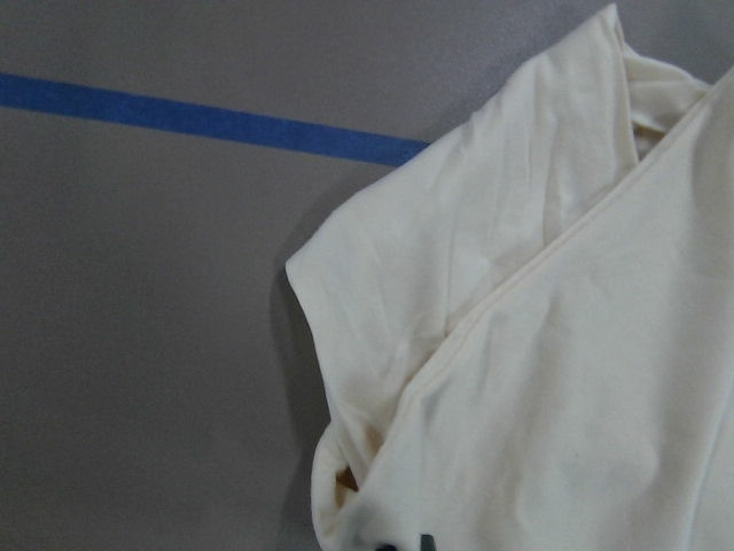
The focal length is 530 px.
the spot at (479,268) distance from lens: 16.9 centimeters
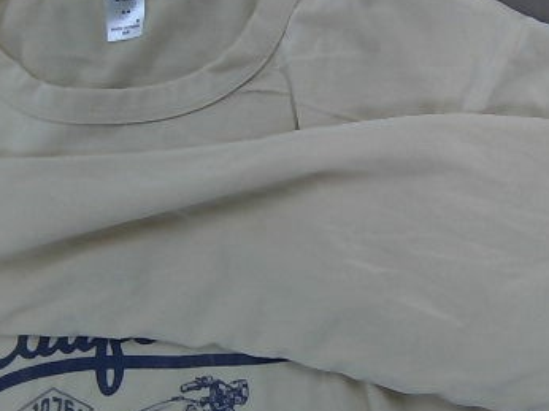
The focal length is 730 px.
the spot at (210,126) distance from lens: 36.9 centimeters
